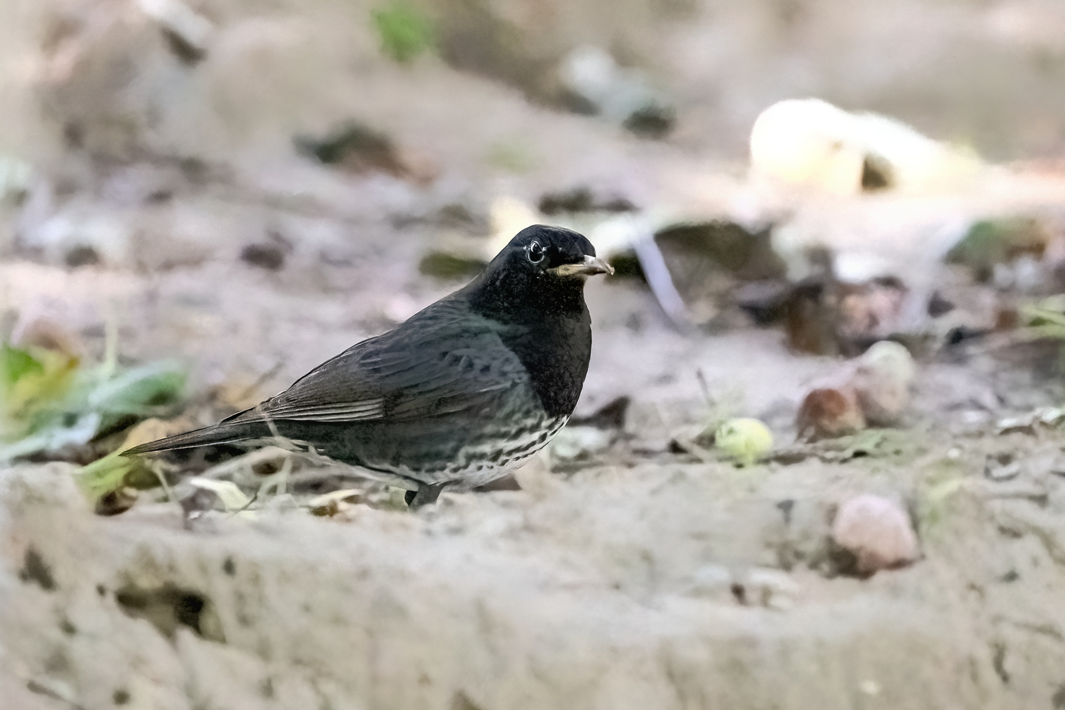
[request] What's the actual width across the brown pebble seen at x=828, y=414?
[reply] That'd be about 0.026 m.
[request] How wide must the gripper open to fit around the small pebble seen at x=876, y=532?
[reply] 0.028 m
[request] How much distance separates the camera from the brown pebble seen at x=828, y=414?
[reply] Roughly 0.398 m.
